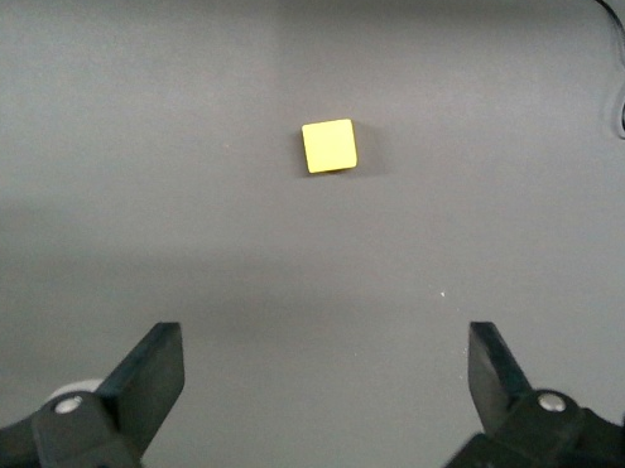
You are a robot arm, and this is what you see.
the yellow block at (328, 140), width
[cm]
5.1 centimetres.
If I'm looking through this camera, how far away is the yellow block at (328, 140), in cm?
50.9 centimetres.
